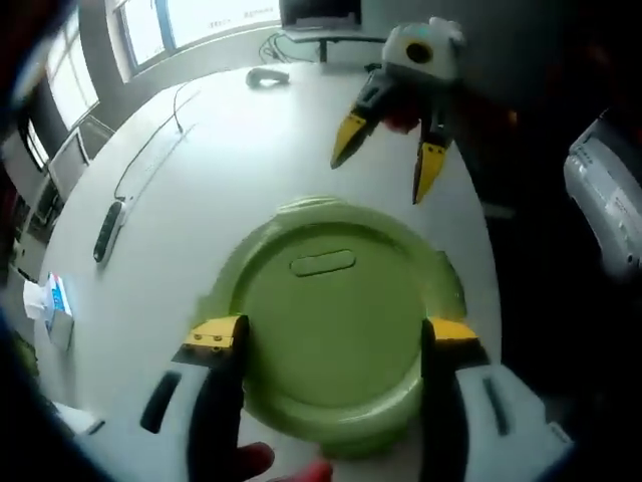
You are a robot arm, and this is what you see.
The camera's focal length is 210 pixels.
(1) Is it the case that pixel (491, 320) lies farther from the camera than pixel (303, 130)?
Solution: No
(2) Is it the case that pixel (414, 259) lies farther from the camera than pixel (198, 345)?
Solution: Yes
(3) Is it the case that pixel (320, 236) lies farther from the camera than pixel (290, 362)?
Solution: Yes
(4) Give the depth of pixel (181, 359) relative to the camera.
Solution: 2.6 inches
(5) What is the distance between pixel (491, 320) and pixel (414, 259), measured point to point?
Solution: 6.3 inches
